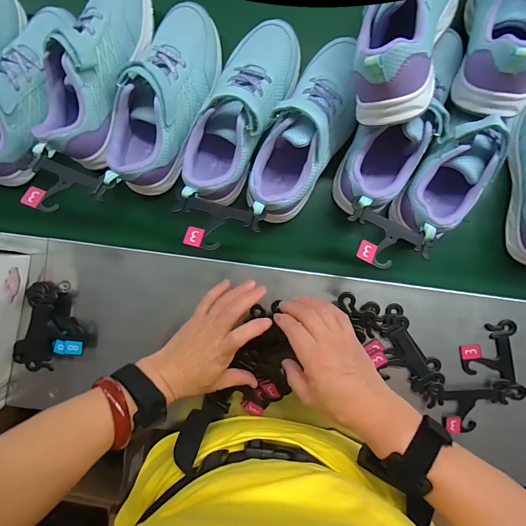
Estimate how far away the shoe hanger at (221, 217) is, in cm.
36.1
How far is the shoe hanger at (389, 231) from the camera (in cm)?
35.5
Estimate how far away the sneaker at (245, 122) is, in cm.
39.2
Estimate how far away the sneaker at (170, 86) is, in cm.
39.5
